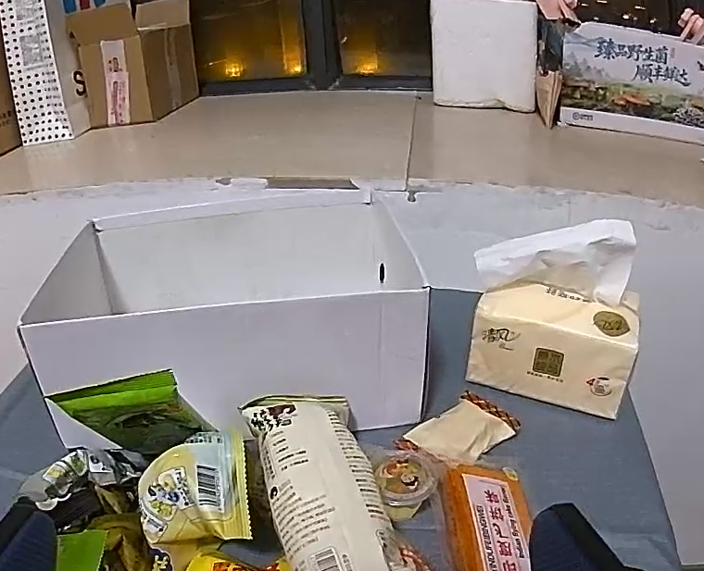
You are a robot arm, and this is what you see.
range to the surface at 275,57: 106cm
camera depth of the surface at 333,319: 38cm
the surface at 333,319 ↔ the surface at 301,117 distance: 53cm
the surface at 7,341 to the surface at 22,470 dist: 44cm
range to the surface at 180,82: 98cm
